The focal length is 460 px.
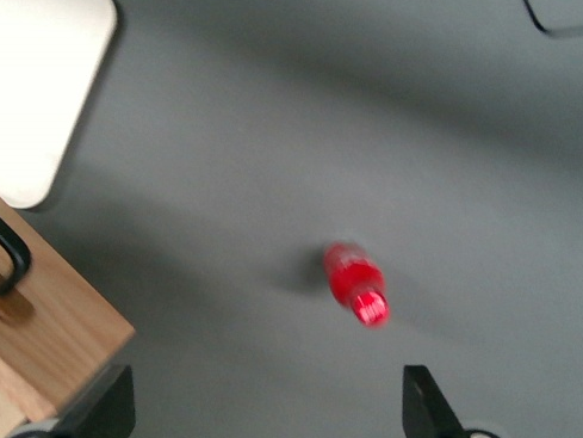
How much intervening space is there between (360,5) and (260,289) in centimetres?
35.4

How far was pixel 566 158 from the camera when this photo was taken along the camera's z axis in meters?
0.552

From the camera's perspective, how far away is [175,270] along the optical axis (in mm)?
557

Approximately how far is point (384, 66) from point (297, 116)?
4.60 inches

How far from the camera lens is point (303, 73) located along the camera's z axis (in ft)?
1.747

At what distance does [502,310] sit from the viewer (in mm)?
574

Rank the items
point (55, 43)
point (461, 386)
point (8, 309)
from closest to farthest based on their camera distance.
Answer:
point (8, 309), point (55, 43), point (461, 386)

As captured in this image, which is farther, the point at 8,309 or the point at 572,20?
the point at 572,20

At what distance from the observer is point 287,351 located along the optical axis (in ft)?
1.881

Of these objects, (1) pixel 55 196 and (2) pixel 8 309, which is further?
(1) pixel 55 196

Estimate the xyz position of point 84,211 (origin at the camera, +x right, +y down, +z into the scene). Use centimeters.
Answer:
(-24.7, -0.9, 54.4)

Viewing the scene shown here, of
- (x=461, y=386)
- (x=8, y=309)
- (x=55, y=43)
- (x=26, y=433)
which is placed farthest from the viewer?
(x=461, y=386)

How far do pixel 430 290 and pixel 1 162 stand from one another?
0.535 metres

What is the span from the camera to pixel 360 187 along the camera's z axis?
55.0 centimetres

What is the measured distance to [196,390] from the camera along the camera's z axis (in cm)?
57.7

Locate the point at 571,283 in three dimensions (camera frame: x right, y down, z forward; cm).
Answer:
(35.1, 8.1, 57.2)

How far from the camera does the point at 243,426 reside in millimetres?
584

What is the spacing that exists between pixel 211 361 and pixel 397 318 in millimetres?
237

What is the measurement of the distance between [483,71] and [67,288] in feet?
1.624

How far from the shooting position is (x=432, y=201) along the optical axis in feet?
1.819

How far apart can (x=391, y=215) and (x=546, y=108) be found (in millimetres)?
225

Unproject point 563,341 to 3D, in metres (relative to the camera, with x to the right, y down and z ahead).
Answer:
(0.346, 0.157, 0.581)

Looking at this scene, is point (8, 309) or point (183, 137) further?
point (183, 137)
